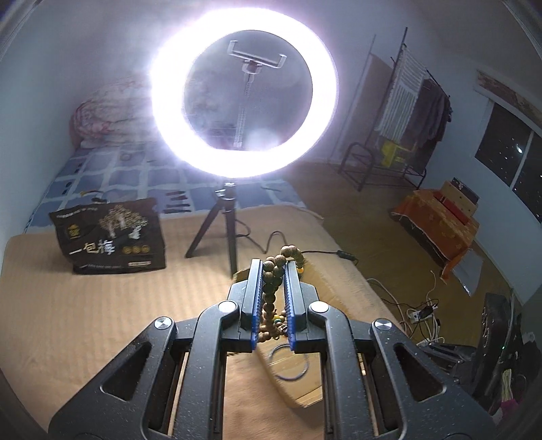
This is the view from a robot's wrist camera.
* **farther one between the point at (x=381, y=108) and the point at (x=356, y=125):** The point at (x=356, y=125).
* **3D distance between the point at (x=356, y=125) and the point at (x=260, y=111):** 83.9 inches.
* **range the point at (x=163, y=137) to the point at (x=323, y=126):** 9.3 inches.
* **the point at (x=403, y=79) distance to camera:** 52.1 inches.
